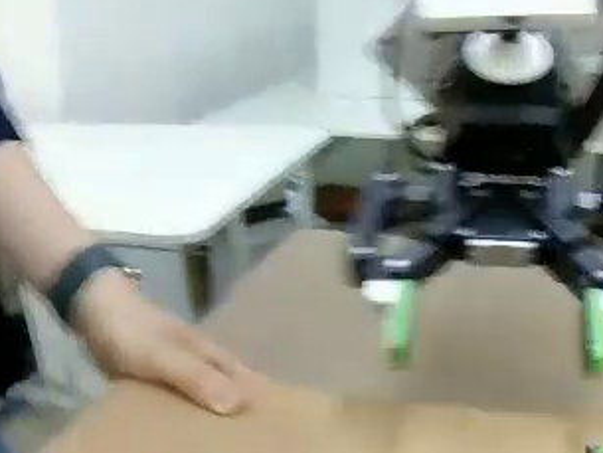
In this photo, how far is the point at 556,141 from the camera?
33.7cm

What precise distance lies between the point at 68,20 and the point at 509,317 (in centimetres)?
155.0

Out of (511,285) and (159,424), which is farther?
(511,285)

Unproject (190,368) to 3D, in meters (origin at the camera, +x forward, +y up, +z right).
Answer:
(0.397, -0.080, -0.063)

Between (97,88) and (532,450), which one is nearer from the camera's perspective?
(532,450)

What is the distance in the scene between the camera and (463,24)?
1.084ft

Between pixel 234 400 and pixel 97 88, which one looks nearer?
pixel 234 400

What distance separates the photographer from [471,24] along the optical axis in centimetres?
33.0

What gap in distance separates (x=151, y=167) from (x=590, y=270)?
976 mm

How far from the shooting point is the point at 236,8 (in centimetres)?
246.2

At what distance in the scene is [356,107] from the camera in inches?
75.55

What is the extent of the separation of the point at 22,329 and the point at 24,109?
69.5 centimetres

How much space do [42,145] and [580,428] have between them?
1.317 metres

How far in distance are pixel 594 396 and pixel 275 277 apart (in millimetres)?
363

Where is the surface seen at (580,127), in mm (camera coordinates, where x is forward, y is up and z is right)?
(344, 51, 141)

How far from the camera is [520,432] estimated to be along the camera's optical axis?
34.4cm

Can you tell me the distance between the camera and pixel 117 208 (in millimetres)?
1030

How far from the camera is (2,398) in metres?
2.054

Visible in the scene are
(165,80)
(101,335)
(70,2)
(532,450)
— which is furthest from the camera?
(165,80)

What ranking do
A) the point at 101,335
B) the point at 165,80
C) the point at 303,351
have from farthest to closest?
the point at 165,80 → the point at 303,351 → the point at 101,335

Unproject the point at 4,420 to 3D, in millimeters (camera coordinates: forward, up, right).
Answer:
(1929, -558, -873)

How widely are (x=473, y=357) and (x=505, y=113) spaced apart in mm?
319

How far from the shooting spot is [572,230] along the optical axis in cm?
33.3
